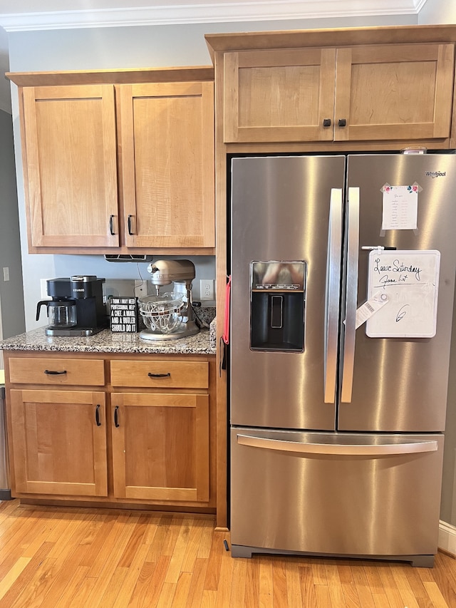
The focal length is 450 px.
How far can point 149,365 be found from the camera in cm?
223

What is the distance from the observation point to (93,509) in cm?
243

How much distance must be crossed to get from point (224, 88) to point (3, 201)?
274 cm

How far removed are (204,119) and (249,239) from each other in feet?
2.76

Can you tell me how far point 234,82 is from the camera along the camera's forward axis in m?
1.91

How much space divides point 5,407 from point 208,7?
2465mm

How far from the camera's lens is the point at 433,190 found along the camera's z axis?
5.87 feet

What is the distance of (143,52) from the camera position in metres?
2.62

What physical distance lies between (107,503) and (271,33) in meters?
2.41

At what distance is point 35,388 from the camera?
232 cm

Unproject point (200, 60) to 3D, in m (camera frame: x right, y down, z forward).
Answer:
(-0.16, -1.41, 2.59)

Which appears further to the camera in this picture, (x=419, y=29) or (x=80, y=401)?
(x=80, y=401)

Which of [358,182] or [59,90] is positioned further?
[59,90]

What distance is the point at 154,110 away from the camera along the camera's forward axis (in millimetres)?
2357

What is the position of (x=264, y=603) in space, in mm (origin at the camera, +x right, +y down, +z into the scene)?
(147, 1200, 1795)

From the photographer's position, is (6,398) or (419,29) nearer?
(419,29)

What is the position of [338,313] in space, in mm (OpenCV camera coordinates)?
(461, 39, 1862)

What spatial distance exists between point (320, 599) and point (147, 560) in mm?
776

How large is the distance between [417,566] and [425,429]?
0.64 m

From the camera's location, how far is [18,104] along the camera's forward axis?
2.46m

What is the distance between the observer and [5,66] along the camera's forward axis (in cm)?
318
